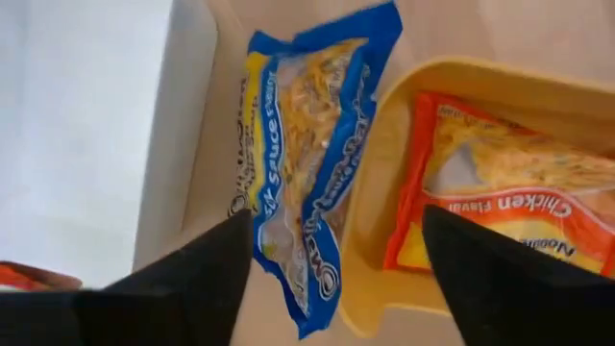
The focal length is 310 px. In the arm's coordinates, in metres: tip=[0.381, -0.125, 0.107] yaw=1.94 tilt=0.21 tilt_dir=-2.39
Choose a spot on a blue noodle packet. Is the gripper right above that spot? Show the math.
Blue noodle packet: pixel (312, 168)
Where the gripper would land: (337, 206)
Gap right in the image ≈ -0.011 m
Gap up in the image ≈ 0.016 m
Image right, in the arm's axes = (cos(yaw), sin(yaw)) = (cos(1.94), sin(1.94)) = (-0.361, 0.933)
Image up, in the arm's axes = (-sin(yaw), cos(yaw)) = (-0.933, -0.361)
Move = gap right × image right + gap up × image up = -0.011 × (-0.361, 0.933) + 0.016 × (-0.933, -0.361) = (-0.011, -0.016) m
New position = tip + move = (0.381, -0.125) + (-0.011, -0.016) = (0.370, -0.141) m
Length of the move = √((-0.011)² + (-0.016)²) = 0.019 m
Lined up (within 0.02 m)? 0.019 < 0.02, so yes
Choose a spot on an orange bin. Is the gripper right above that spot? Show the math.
Orange bin: pixel (370, 231)
Where the gripper would land: (337, 206)
Gap right in the image ≈ 0.025 m
Gap up in the image ≈ -0.043 m
Image right, in the arm's axes = (cos(yaw), sin(yaw)) = (cos(1.94), sin(1.94)) = (-0.361, 0.933)
Image up, in the arm's axes = (-sin(yaw), cos(yaw)) = (-0.933, -0.361)
Move = gap right × image right + gap up × image up = 0.025 × (-0.361, 0.933) + (-0.043) × (-0.933, -0.361) = (0.031, 0.039) m
New position = tip + move = (0.381, -0.125) + (0.031, 0.039) = (0.412, -0.086) m
Length of the move = √(0.031² + 0.039²) = 0.050 m
Lined up (within 0.02 m)? 0.050 ≥ 0.02, so no
